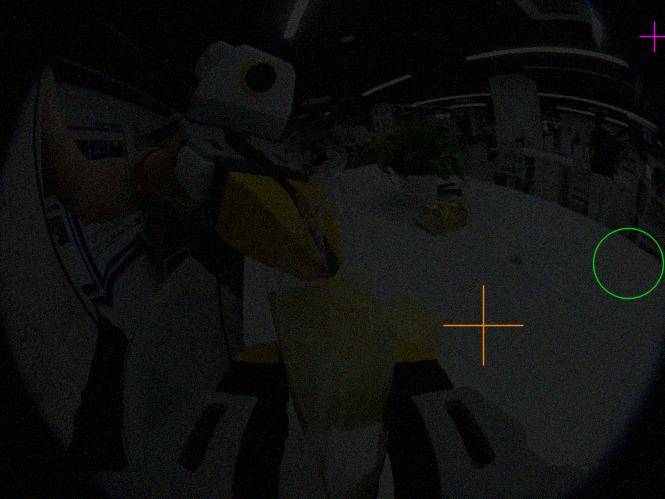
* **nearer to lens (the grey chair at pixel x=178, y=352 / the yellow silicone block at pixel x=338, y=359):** the yellow silicone block
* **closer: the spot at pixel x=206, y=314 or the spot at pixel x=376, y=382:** the spot at pixel x=376, y=382
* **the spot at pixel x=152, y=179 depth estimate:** 14.5 centimeters
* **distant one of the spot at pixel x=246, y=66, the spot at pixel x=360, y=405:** the spot at pixel x=246, y=66
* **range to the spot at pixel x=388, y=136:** 70.6 centimeters
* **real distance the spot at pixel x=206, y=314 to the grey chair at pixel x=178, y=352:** 11.3 centimeters
